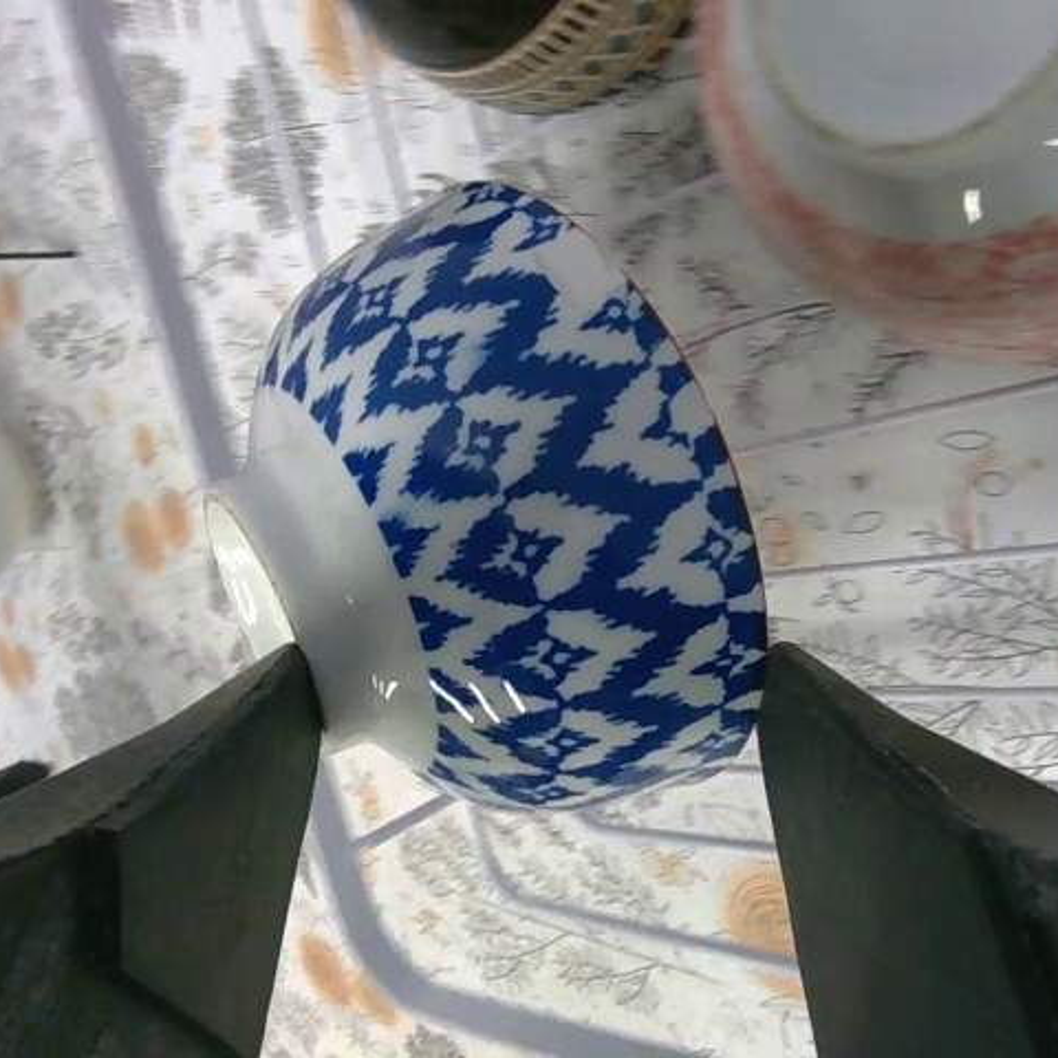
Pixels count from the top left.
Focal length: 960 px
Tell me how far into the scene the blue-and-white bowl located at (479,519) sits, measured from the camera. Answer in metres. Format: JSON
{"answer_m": 0.115}
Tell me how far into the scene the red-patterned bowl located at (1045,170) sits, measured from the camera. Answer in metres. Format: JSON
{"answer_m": 0.125}
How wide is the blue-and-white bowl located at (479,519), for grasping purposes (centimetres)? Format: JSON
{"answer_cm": 6.2}
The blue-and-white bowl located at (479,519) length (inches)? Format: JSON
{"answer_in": 3.4}
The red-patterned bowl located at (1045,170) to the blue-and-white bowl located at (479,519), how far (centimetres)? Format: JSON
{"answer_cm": 8.8}
